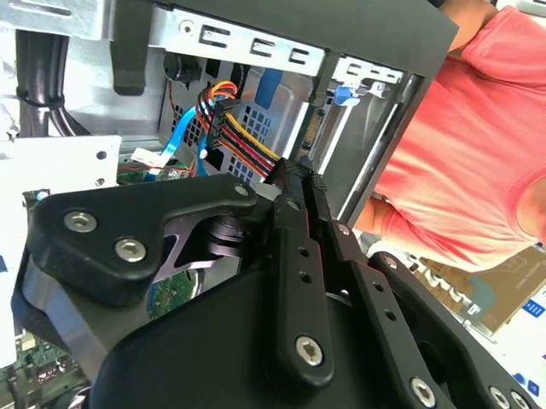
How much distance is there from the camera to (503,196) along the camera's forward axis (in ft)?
2.121

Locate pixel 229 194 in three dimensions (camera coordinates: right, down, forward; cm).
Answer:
(-1.3, -0.3, 10.7)

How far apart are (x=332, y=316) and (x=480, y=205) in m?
0.715

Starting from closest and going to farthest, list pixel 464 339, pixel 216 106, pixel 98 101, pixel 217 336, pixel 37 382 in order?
pixel 217 336
pixel 464 339
pixel 216 106
pixel 98 101
pixel 37 382

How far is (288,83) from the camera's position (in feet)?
0.675

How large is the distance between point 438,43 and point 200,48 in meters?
0.179

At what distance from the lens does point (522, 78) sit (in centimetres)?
59.7

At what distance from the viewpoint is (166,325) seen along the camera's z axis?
0.206ft

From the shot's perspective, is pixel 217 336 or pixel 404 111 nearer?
pixel 217 336

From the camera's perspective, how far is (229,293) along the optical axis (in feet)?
0.252

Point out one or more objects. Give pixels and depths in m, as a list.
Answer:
- red shirt (461, 153): 0.658 m

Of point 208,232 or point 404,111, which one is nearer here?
point 208,232

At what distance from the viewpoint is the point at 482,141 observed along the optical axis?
0.634m

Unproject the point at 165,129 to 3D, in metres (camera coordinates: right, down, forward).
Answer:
(-0.094, -0.066, 0.303)

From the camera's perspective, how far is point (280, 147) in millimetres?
216

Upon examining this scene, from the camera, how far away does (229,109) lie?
0.526ft

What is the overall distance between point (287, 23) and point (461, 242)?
769 mm

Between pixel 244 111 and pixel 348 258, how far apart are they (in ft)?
0.514
